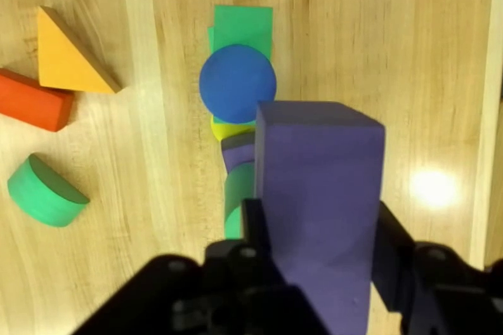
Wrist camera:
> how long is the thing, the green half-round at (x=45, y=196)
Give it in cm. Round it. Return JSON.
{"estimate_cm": 8}
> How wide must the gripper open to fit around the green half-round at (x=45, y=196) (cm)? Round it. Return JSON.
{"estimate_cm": 5}
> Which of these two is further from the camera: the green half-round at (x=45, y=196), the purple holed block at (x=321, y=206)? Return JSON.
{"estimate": "green half-round"}
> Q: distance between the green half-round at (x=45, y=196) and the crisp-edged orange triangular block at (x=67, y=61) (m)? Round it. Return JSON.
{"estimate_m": 0.14}
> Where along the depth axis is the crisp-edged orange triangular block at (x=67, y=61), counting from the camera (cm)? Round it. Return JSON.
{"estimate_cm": 44}
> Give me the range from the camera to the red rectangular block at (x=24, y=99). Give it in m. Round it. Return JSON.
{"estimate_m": 0.45}
